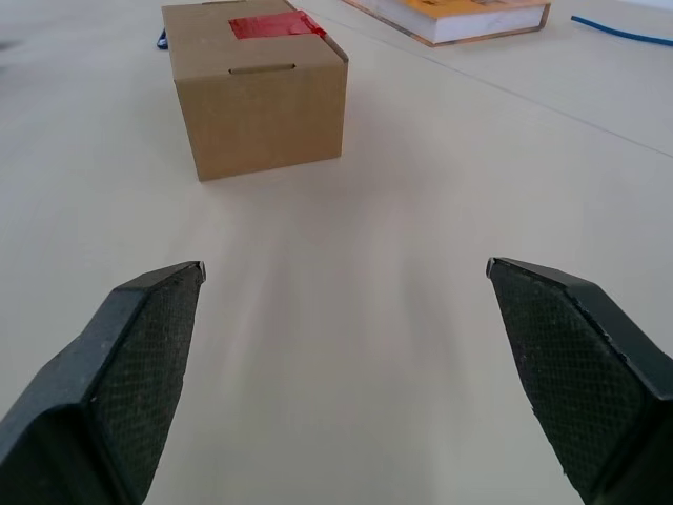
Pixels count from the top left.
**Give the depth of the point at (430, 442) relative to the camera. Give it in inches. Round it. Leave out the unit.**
5

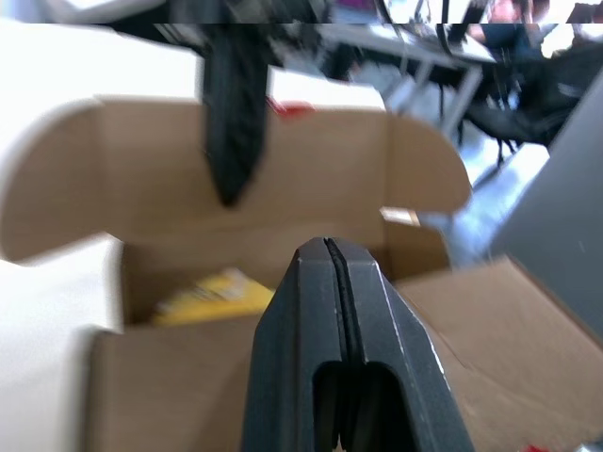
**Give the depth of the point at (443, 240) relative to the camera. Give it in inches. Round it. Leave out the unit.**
11

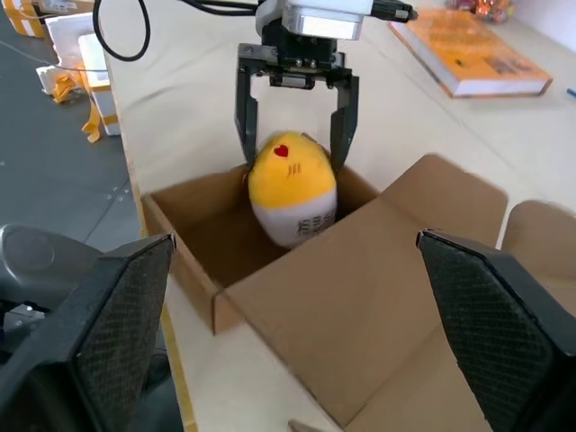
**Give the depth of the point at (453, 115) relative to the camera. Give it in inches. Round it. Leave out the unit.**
18

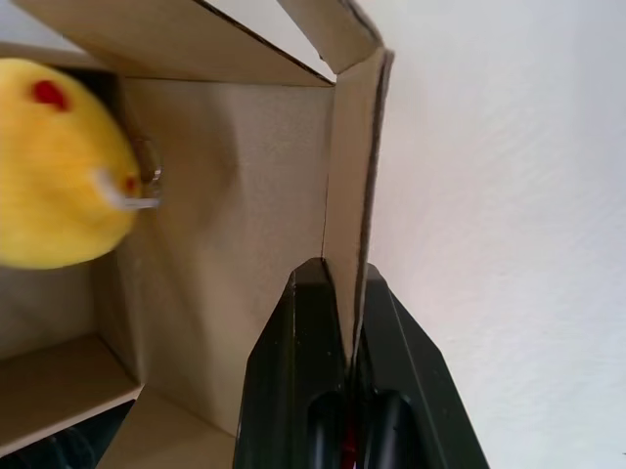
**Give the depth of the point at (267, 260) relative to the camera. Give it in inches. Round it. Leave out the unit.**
5

